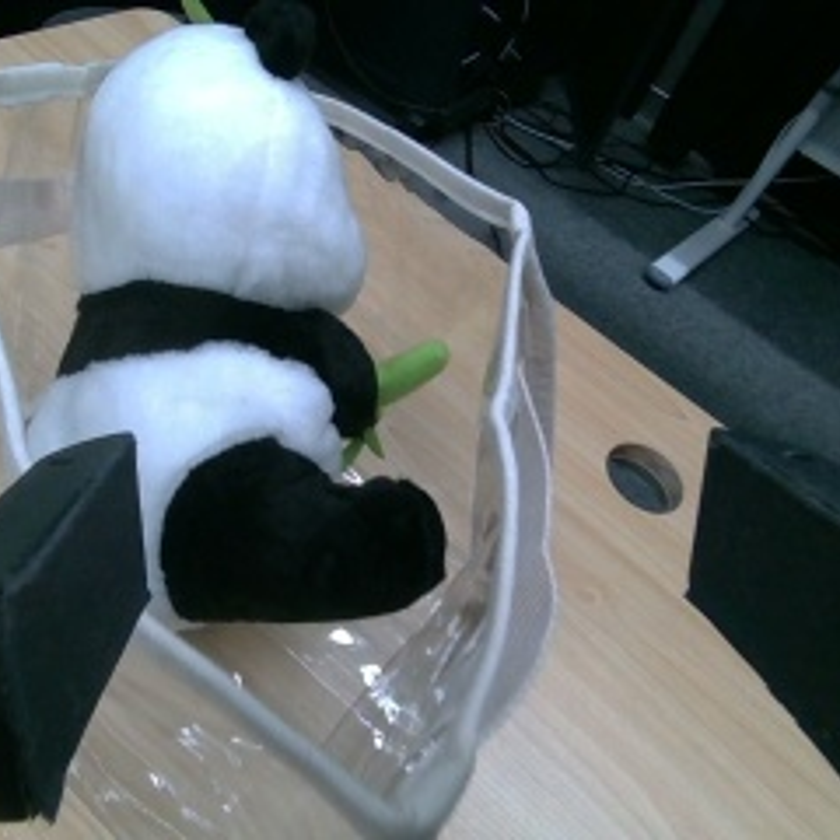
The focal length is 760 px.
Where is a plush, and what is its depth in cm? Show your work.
Location: (215, 362)
Endpoints: (126, 58), (271, 621)
Size in the image = √((271 - 126)² + (621 - 58)²) = 581 px
Real size ≈ 18.9 cm
Depth = focal length × real size / size in the image = 760 × 18.9 / 581 = 24.7 cm
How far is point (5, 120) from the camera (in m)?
0.269
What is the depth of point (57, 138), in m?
0.299
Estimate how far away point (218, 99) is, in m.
0.234
